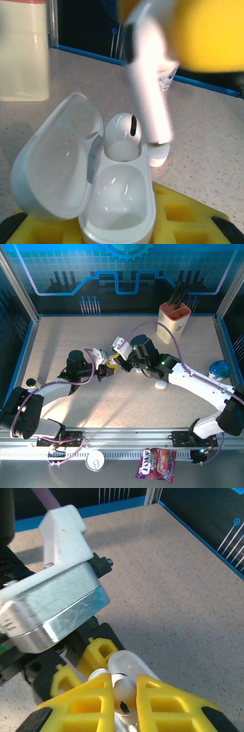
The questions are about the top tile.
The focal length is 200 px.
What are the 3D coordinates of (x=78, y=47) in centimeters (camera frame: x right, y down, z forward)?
(-17.5, -29.5, 78.1)

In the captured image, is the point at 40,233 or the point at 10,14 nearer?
the point at 40,233

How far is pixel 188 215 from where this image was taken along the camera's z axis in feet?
0.215

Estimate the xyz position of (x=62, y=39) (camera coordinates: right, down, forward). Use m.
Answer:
(-0.237, -0.330, 0.781)

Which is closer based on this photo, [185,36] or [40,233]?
[185,36]

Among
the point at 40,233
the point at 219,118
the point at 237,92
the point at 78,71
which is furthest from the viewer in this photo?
the point at 237,92

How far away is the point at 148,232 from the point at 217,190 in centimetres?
32.1

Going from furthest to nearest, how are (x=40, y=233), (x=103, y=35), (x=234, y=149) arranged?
(x=103, y=35) > (x=234, y=149) > (x=40, y=233)

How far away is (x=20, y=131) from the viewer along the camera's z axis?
1.177ft

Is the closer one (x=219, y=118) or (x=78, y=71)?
(x=219, y=118)

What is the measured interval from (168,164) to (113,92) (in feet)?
0.846

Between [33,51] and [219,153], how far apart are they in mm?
414

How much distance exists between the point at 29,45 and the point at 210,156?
404mm

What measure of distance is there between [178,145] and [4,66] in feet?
1.231

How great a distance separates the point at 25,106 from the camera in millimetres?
421

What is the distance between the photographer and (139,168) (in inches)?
2.68

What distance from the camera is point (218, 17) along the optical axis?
31mm

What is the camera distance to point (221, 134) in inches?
17.66

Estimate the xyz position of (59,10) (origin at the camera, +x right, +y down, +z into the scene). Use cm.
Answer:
(-23.3, -41.3, 72.1)

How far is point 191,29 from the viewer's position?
33 mm

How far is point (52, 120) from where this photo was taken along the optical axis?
62 millimetres

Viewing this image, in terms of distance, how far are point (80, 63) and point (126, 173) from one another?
2.084 ft

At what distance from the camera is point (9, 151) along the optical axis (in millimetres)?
320
